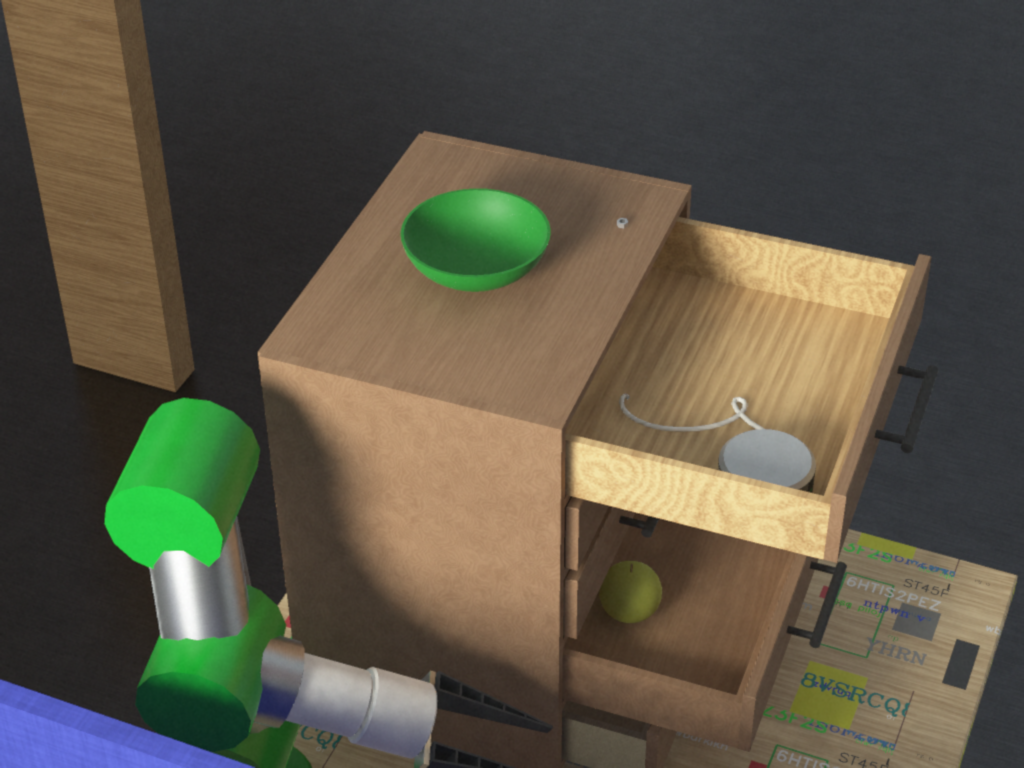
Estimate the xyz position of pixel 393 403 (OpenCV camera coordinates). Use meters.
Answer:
(-0.104, 0.017, 1.733)

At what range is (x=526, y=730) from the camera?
195.6 centimetres

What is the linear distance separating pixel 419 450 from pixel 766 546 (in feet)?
1.620

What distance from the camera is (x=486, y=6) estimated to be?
4.551m

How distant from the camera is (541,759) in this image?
6.483 feet

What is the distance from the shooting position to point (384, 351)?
176.2 cm

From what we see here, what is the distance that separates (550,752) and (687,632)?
0.184 metres

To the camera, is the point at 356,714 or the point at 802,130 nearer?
the point at 356,714

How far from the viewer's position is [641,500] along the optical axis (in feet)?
5.656

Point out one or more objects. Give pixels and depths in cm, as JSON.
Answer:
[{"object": "bowl", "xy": [475, 238], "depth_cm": 188.0}]

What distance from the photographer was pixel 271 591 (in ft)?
10.335

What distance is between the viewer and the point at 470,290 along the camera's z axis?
70.80 inches

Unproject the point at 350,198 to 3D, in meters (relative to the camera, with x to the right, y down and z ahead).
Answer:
(-0.325, -0.374, 3.973)

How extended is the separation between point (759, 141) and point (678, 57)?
367 mm

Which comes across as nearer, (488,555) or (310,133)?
(488,555)

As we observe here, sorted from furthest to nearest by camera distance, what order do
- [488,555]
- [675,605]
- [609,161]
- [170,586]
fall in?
1. [609,161]
2. [675,605]
3. [488,555]
4. [170,586]

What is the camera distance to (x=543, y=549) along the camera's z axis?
70.13 inches

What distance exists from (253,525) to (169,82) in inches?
55.66
